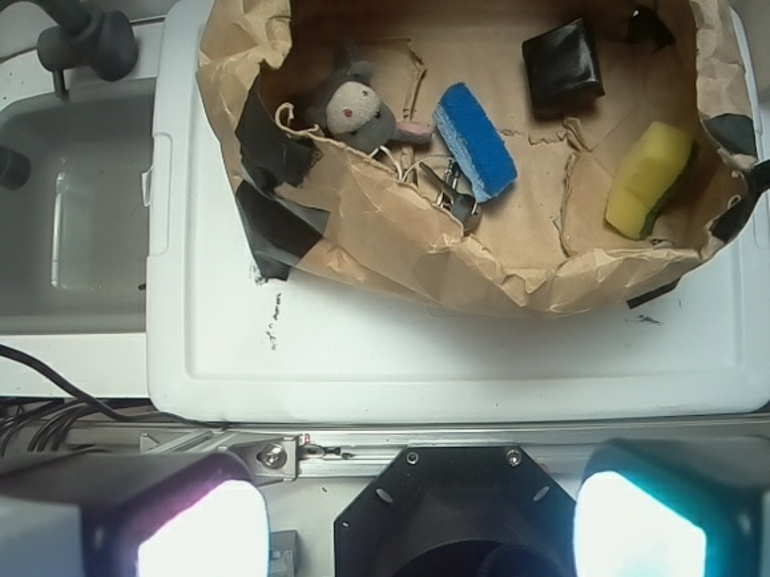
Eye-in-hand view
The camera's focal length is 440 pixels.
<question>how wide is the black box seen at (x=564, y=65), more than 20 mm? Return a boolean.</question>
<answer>true</answer>
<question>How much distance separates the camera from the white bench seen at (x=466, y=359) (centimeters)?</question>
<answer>27.9 cm</answer>
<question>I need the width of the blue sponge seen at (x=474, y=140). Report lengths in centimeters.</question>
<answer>3.1 cm</answer>
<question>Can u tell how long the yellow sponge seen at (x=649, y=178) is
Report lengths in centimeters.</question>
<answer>6.8 cm</answer>
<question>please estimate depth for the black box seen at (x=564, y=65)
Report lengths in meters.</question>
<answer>0.254 m</answer>
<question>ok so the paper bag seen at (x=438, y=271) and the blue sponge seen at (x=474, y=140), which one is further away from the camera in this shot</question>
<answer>the blue sponge</answer>
